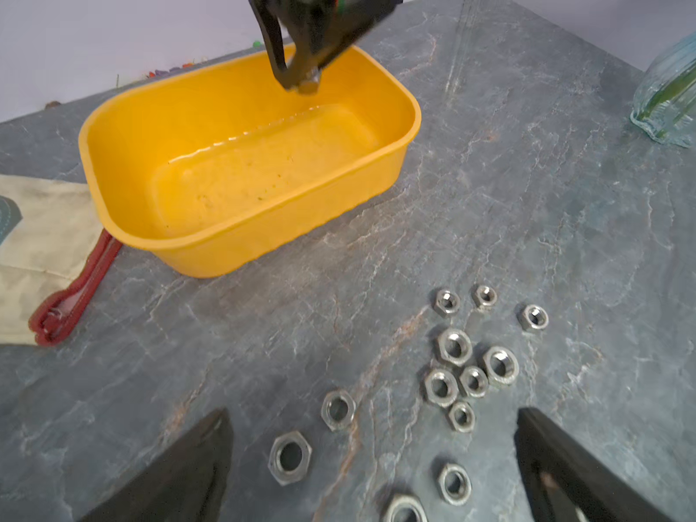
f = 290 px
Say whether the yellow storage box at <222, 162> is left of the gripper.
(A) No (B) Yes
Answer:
(B)
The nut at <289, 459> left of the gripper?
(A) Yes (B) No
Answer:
(A)
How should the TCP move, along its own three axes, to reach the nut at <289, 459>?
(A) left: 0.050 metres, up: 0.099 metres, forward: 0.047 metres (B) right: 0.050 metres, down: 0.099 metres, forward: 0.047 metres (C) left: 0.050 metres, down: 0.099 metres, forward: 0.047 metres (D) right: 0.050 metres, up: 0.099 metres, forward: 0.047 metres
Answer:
(C)
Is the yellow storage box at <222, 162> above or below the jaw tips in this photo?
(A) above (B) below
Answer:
(A)
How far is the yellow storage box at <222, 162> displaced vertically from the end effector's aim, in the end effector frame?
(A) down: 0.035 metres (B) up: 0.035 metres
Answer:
(B)
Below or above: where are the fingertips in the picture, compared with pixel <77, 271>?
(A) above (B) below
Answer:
(B)
